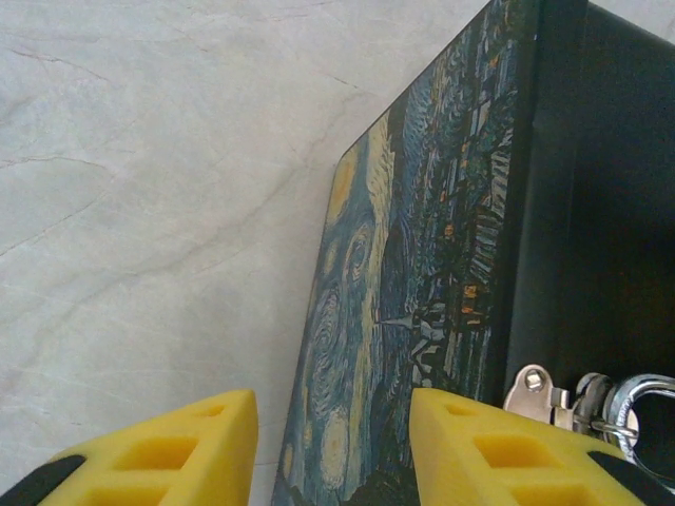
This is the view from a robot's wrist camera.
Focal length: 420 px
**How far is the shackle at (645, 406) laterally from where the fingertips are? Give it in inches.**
Estimate: 3.0 in right.

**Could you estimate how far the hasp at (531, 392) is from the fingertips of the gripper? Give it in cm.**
4.4 cm.

